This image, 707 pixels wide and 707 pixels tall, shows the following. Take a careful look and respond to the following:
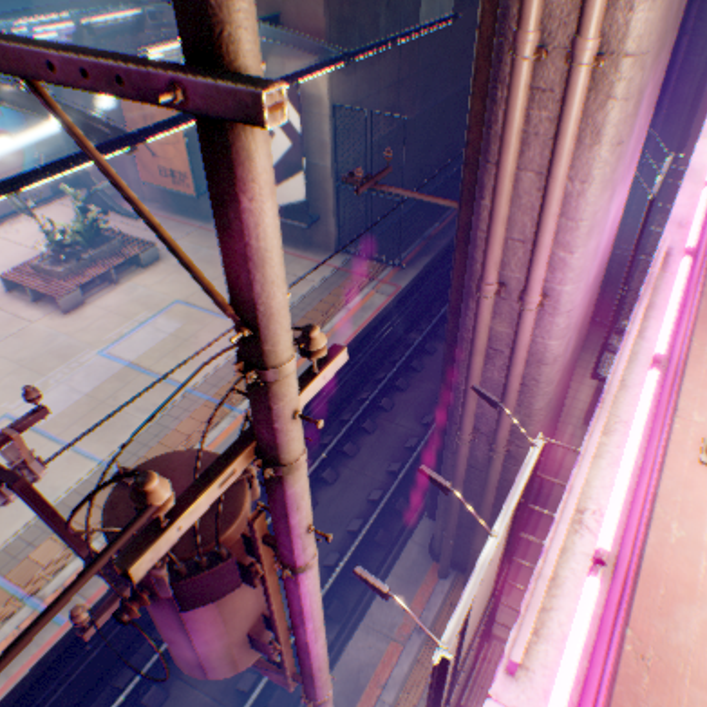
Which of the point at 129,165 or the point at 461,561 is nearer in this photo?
the point at 461,561

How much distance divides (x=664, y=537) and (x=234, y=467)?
2597 millimetres

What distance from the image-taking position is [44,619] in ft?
5.93

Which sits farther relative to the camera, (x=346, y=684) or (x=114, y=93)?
(x=346, y=684)

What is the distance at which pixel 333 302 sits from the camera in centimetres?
1852

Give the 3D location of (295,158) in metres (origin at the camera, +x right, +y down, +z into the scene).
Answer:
(-1.72, -5.95, 18.67)

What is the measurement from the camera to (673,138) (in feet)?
57.6

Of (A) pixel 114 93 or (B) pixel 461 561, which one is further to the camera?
(B) pixel 461 561

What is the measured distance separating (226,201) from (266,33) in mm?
16529

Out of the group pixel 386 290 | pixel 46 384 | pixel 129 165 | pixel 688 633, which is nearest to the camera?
pixel 688 633

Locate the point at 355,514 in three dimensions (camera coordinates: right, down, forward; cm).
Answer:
(7, 386, 1349)

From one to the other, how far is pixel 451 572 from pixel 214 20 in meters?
10.8

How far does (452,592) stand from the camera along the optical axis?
10.5 metres

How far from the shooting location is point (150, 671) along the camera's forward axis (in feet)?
34.7

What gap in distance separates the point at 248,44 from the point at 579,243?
5.60 m

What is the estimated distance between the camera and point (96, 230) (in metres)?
19.2

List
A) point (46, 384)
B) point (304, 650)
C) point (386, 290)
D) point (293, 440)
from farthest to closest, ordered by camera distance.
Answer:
point (386, 290) → point (46, 384) → point (304, 650) → point (293, 440)

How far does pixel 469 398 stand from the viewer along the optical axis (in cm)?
794

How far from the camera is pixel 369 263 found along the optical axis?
807 inches

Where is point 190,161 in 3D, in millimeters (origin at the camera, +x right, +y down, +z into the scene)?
(-5545, -6525, 21125)

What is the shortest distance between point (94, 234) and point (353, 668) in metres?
15.7

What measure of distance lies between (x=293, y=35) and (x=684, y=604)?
53.5 feet

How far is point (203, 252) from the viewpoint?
69.5 ft
